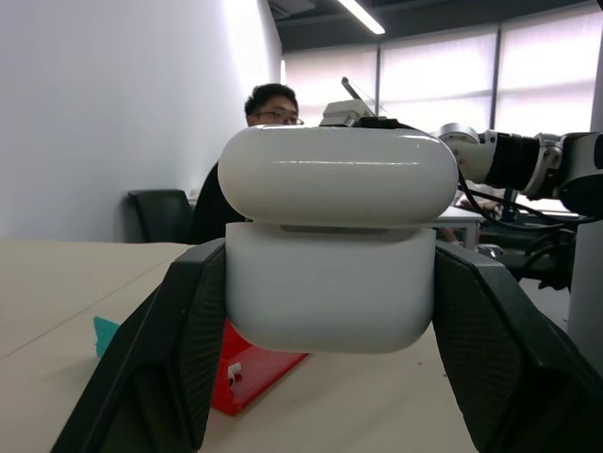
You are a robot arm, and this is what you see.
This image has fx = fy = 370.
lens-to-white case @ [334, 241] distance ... 87 mm
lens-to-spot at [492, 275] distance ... 72 mm
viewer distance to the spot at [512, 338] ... 60 mm
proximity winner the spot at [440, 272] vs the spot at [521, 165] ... the spot at [440, 272]
